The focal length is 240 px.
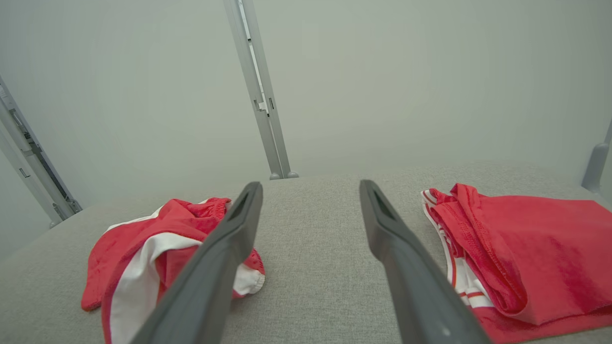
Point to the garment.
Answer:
(149, 254)

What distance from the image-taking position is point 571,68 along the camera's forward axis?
60.6 centimetres

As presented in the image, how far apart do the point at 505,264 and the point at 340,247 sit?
16.5cm

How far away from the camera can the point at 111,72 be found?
80.5cm

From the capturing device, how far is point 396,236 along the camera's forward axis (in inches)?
3.25

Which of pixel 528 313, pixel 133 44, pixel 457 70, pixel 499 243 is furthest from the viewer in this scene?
pixel 133 44

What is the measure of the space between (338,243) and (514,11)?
72.5cm

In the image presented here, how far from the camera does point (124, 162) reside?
38.03 inches

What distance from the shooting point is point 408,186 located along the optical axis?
41.1 cm

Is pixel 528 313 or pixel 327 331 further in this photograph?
pixel 327 331

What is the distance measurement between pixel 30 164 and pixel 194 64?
89.7cm

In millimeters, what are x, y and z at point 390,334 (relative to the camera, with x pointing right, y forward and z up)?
(74, 214, -143)

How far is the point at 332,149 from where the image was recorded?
2.656 feet

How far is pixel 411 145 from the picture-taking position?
762mm

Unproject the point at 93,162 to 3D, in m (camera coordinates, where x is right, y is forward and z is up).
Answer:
(-0.897, 0.990, 0.039)

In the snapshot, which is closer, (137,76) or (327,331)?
(327,331)

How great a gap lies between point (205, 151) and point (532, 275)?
2.953ft

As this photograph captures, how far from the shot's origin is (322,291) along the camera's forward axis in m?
0.26
